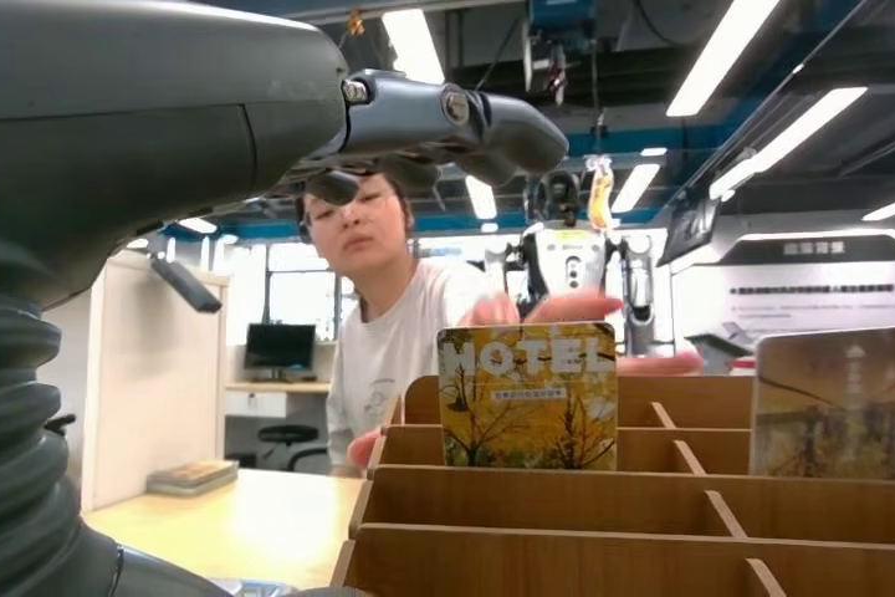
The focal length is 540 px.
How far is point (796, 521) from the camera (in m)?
0.137
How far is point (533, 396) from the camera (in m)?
0.157
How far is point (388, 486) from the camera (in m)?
0.158
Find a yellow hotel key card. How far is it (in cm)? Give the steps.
Position in the image: (527, 396)
Edges: (438, 399), (617, 393)
Span in pixels = sqrt((617 - 438)^2 + (399 - 393)^2) = 179 px
True span: about 5.2 cm
Distance = focal length * true span / span in pixels = 540 * 5.2 / 179 = 15.7 cm
